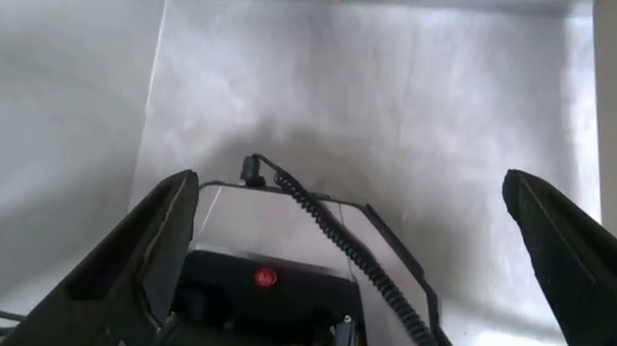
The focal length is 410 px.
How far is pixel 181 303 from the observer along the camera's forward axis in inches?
24.15

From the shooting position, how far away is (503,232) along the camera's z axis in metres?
0.70

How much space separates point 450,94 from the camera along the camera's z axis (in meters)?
0.76

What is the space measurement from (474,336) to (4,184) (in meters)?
0.83

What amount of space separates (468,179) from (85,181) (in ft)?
2.40

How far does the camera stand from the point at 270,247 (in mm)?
562

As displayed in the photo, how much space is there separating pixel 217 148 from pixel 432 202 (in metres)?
0.45

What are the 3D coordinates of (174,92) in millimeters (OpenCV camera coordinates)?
(-291, -175, 904)

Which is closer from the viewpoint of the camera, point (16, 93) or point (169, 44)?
point (16, 93)

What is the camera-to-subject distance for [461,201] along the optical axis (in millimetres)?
727

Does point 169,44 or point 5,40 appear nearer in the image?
point 5,40

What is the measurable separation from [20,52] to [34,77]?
0.04m

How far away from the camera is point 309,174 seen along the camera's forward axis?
2.653 ft

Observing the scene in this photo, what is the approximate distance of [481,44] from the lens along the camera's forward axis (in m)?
0.74

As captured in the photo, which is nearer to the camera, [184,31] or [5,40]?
[5,40]

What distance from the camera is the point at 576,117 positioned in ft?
2.27

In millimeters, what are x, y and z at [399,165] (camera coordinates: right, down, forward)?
(172, -14, 766)

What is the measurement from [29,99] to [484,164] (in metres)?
0.78

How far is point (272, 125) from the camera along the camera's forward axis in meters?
0.84

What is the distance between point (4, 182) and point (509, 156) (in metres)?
0.85

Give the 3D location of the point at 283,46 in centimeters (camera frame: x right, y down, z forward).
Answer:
(-5.0, -26.0, 85.0)
